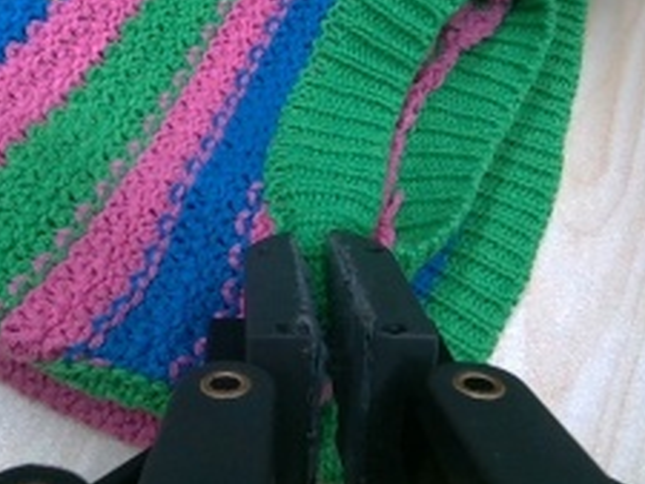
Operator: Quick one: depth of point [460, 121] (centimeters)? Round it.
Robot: approx. 13 centimeters
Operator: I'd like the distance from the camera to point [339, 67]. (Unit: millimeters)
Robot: approx. 123 millimeters
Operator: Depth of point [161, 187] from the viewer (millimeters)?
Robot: approx. 97 millimeters
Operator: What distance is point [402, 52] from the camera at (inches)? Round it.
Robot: approx. 5 inches
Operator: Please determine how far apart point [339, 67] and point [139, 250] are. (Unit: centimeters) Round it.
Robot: approx. 6 centimeters
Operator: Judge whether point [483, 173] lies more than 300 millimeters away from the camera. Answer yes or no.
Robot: no
